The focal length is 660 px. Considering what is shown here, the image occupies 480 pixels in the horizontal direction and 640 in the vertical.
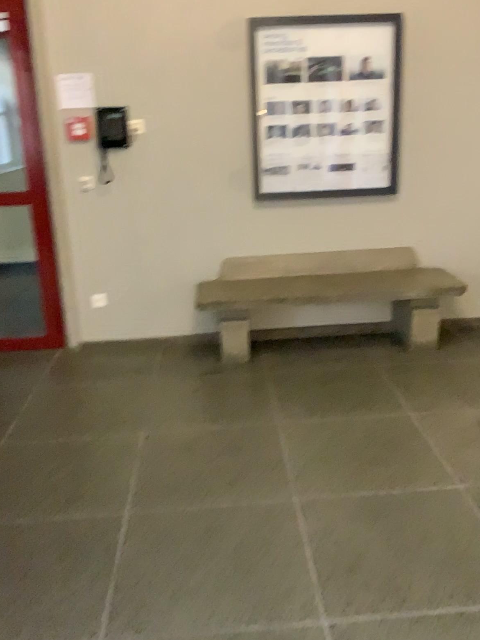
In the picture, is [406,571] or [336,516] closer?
[406,571]

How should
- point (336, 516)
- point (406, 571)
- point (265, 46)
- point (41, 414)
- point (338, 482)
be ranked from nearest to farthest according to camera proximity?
point (406, 571) < point (336, 516) < point (338, 482) < point (41, 414) < point (265, 46)

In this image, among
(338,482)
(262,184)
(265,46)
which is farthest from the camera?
(262,184)

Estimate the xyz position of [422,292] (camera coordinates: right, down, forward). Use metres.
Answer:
(1.16, -0.18, 4.15)

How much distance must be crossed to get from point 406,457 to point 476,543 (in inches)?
25.3

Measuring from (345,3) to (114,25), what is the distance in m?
1.44

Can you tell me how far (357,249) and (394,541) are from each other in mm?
2437

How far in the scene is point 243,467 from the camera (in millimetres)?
3007

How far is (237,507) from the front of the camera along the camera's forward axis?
2706mm

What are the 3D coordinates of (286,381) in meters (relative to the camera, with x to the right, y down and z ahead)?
(0.28, 0.37, 3.96)

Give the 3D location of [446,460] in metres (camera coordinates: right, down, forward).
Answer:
(0.92, 0.63, 2.95)

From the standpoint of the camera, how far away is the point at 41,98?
409cm

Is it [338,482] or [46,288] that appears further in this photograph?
[46,288]

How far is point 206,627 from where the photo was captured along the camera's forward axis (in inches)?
82.6

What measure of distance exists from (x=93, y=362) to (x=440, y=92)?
2.89m

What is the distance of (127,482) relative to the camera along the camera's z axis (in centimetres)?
293

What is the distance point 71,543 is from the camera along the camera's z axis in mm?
2536

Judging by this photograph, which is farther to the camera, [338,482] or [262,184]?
[262,184]

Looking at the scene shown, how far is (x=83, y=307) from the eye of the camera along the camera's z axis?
4490 millimetres

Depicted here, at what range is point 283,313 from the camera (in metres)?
4.37

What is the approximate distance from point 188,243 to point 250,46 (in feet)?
4.33

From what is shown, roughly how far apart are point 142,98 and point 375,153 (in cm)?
156

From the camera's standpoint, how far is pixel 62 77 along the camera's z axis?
404 centimetres
